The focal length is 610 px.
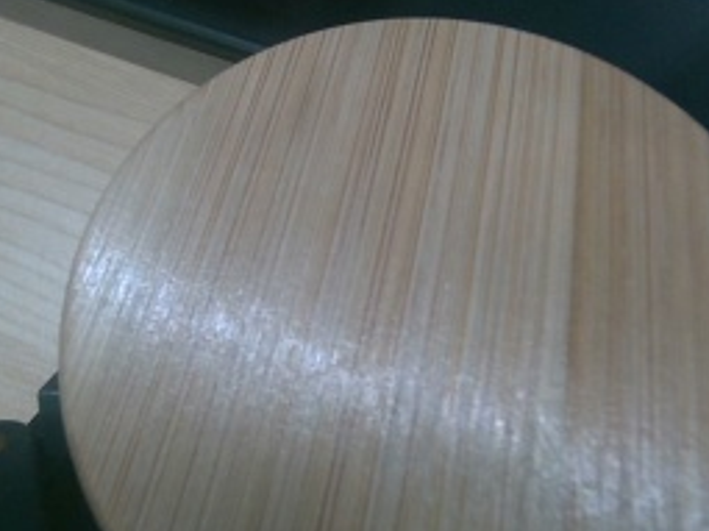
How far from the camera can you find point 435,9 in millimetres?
220

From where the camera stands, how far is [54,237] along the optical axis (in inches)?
7.36

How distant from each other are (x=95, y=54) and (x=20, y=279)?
0.092m

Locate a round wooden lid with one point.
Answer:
(443,318)

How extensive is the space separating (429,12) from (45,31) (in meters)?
0.143

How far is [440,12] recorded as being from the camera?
0.219 m

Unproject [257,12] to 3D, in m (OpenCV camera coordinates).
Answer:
(-0.035, -0.090, 0.215)

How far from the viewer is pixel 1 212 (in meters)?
0.190

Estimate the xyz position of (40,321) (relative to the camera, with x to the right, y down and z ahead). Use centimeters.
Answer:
(-9.2, 1.6, 17.4)

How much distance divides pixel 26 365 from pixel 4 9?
0.147 meters

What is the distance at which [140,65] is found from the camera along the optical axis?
220mm

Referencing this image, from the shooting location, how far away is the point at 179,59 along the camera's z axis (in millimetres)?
221

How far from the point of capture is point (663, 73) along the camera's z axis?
0.210 m

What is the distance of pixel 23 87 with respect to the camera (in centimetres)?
21.3

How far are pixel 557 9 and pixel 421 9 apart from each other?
5.0 centimetres
